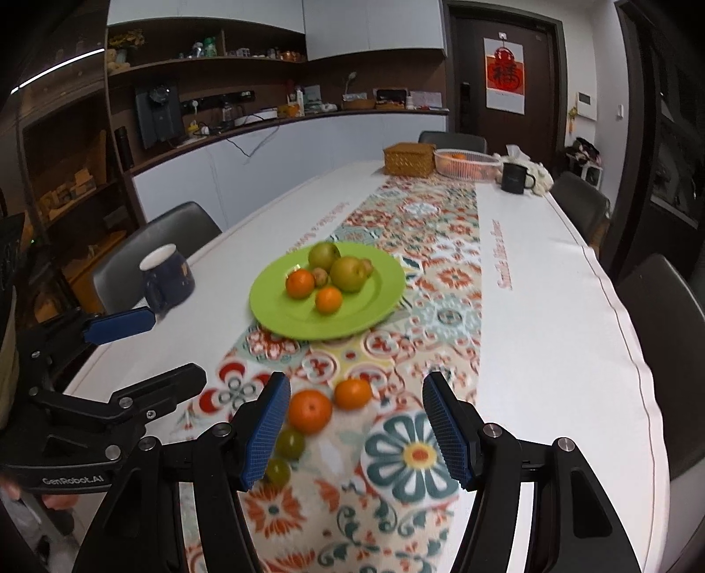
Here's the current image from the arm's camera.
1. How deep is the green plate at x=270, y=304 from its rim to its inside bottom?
1.6cm
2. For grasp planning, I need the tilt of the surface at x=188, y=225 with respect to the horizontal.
57 degrees
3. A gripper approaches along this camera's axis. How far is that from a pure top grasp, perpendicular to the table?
53 degrees
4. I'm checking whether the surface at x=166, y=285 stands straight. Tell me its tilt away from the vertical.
3 degrees
